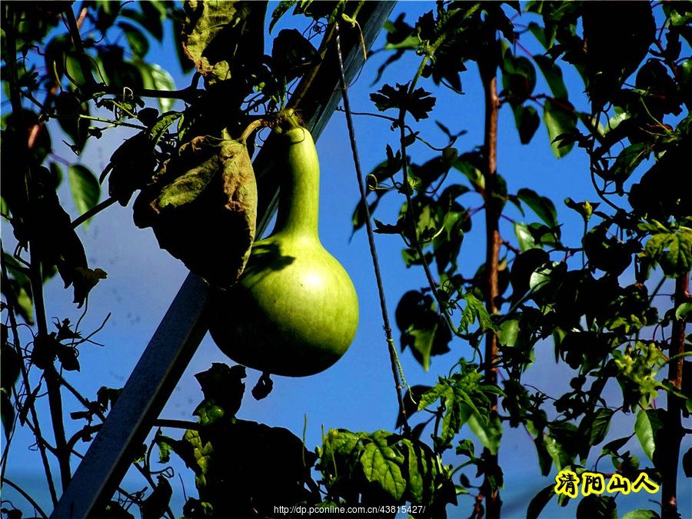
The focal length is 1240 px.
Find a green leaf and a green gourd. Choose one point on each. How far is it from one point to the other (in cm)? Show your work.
Green leaf: at (384, 465), depth ≈ 132.7 cm
Green gourd: at (290, 281), depth ≈ 127.1 cm
Offset in the image plane ≈ 22.0 cm
Depth offset = 132.7 - 127.1 = 5.6 cm
Distance = √(offset in the image plane² + depth offset²) = √(22.0² + 5.6²) = 22.7 cm
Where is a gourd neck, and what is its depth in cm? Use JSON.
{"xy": [299, 186], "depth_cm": 134.4}
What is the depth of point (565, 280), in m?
1.558
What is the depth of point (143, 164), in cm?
133.2
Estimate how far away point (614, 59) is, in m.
1.358
